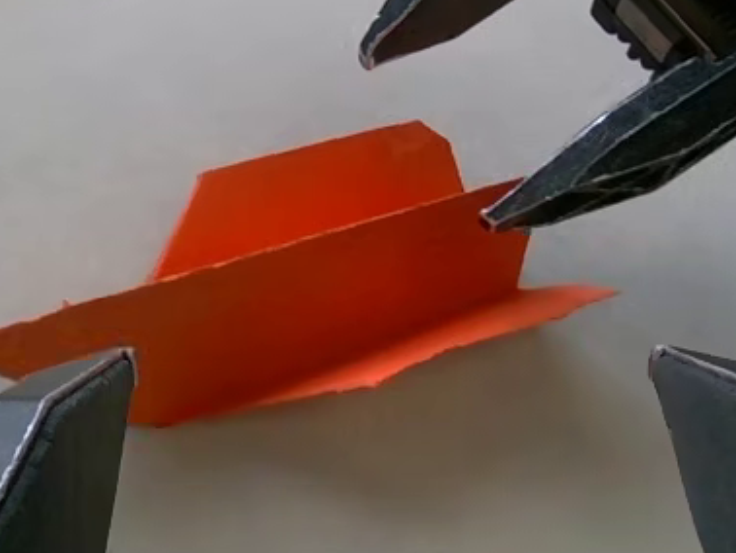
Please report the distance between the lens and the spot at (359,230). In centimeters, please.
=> 16.0
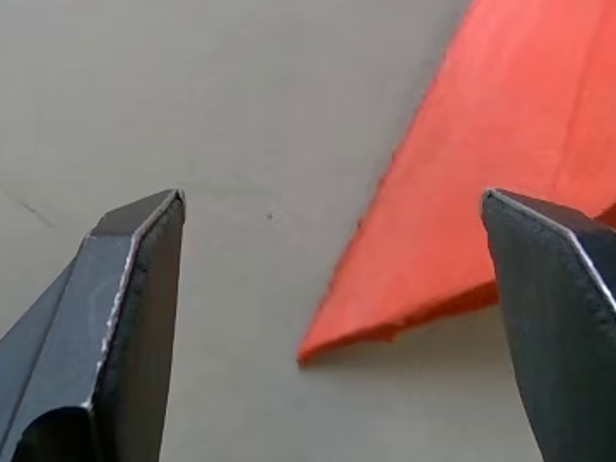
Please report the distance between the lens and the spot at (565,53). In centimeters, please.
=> 17.2
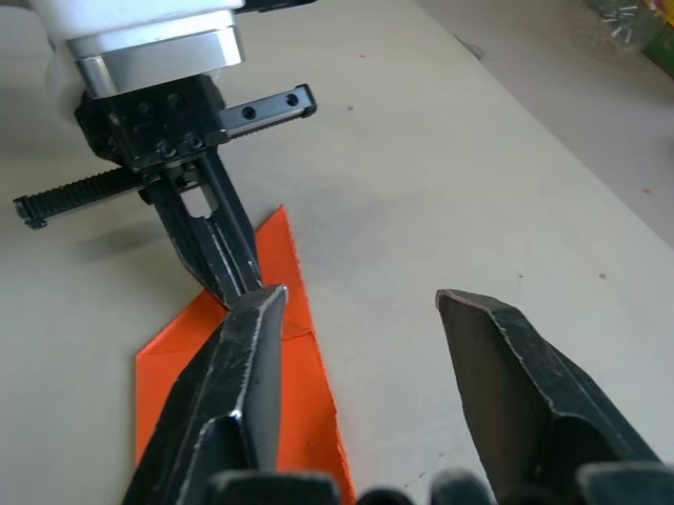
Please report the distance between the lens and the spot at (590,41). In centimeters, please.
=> 36.6
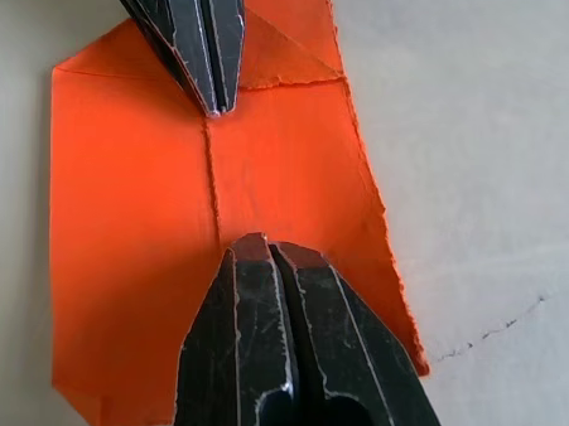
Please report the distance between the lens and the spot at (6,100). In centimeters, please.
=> 10.6
